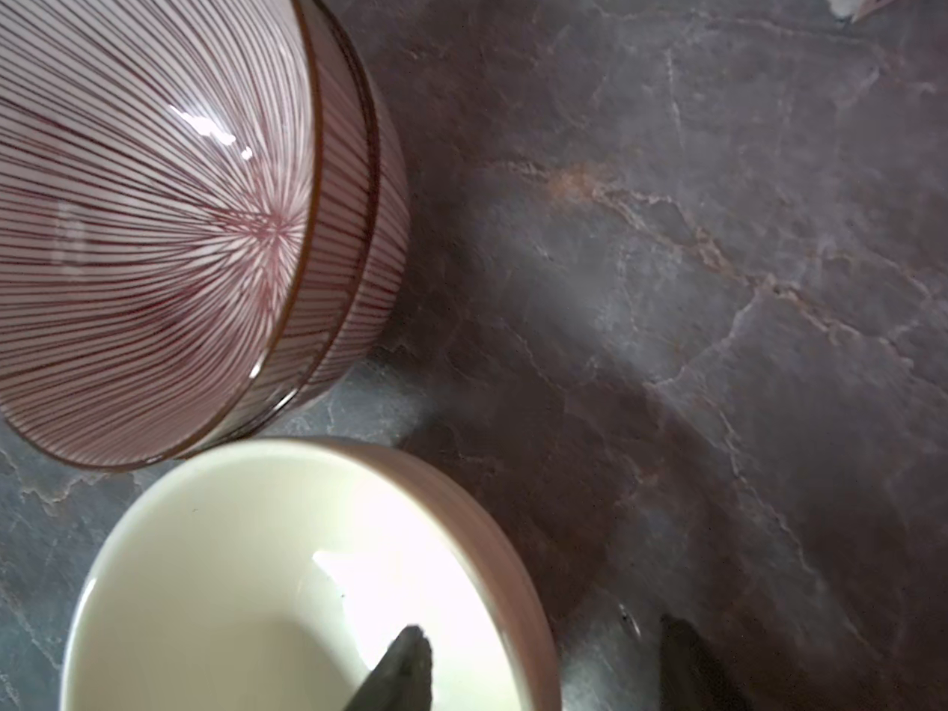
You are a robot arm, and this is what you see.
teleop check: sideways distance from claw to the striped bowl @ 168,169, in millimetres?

Around 110 millimetres left.

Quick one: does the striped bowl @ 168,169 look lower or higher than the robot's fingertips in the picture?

In the picture, the striped bowl @ 168,169 appears higher than the robot's fingertips.

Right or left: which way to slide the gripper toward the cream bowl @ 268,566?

Easy: left.

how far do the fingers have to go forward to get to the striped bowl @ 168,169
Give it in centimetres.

9 centimetres from the fingertips.

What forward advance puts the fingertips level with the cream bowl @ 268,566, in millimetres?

35 millimetres or so.

